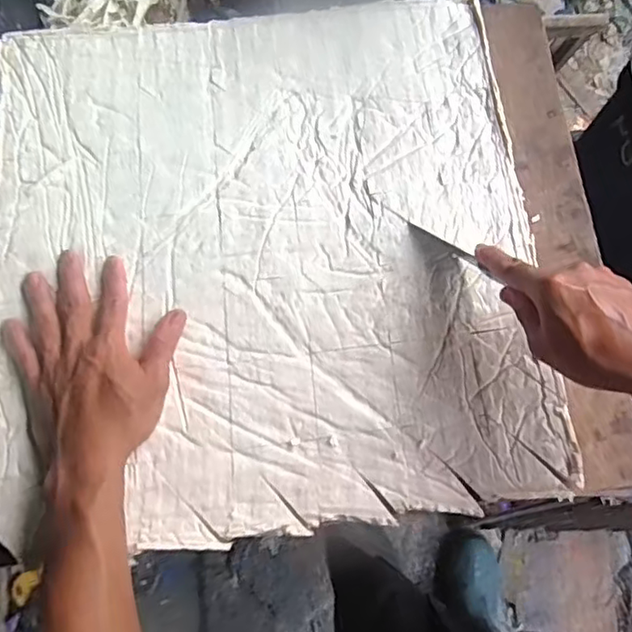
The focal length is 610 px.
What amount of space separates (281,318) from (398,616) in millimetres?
459

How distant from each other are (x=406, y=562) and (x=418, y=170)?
0.981 m

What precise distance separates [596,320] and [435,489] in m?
0.193

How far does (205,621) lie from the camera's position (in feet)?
4.350

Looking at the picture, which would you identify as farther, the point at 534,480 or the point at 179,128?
the point at 179,128

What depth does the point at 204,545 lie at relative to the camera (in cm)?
49.9

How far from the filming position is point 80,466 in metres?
0.466

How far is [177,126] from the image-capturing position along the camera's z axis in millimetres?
580

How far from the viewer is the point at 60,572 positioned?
0.436 metres

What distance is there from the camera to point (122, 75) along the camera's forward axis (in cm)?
59.2

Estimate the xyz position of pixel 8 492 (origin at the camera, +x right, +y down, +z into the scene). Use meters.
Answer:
(-0.231, 0.131, 0.514)

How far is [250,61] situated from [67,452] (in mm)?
385

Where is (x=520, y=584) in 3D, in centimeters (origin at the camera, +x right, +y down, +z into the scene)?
(42.9, 55.2, 129.4)

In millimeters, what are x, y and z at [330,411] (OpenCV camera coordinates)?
(14, 77, 516)

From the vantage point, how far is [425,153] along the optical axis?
55.1cm

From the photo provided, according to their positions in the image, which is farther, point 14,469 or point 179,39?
point 179,39

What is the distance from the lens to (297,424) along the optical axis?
0.517 metres

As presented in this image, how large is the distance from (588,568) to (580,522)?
0.303ft

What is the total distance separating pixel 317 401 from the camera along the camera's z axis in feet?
1.703

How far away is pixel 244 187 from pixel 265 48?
15.3 cm

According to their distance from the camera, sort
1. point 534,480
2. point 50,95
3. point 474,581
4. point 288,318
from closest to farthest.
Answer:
point 534,480 → point 288,318 → point 50,95 → point 474,581

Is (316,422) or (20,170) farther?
(20,170)

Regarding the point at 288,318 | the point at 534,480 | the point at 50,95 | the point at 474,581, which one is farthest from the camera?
the point at 474,581
